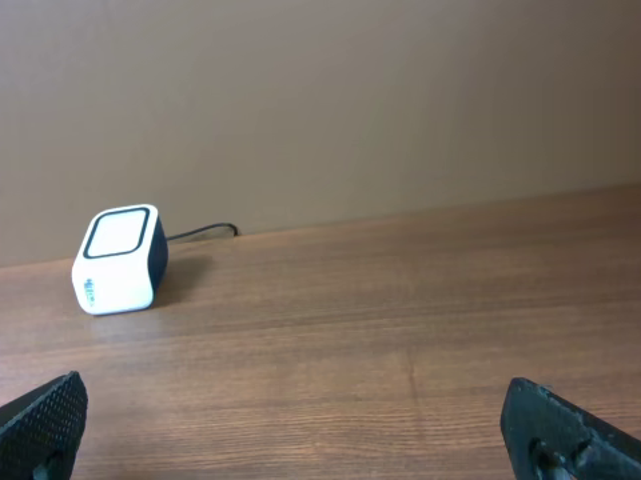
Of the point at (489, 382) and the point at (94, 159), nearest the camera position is the point at (489, 382).
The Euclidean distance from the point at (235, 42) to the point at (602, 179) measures 21.0 inches.
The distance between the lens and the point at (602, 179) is 24.7 inches.
